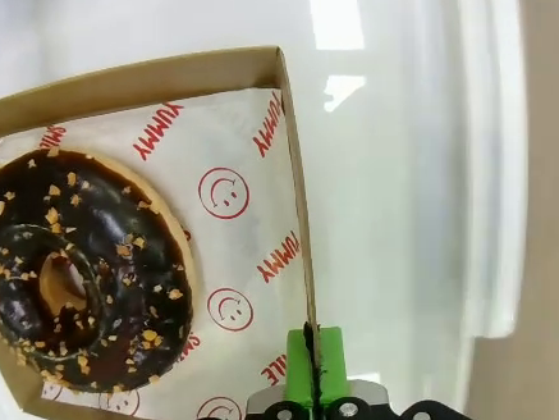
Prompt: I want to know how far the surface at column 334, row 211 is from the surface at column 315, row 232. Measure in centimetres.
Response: 1.0 cm.

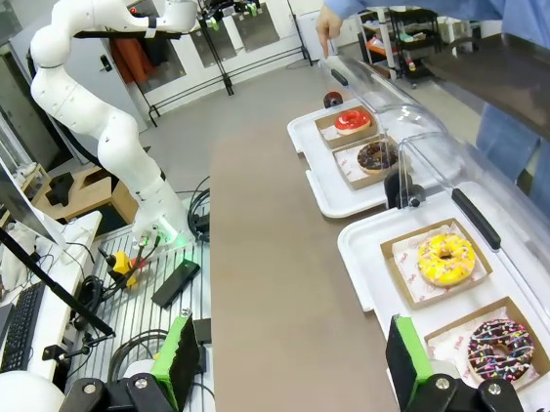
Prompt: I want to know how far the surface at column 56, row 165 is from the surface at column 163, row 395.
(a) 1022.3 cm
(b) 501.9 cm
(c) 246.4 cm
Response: (b) 501.9 cm

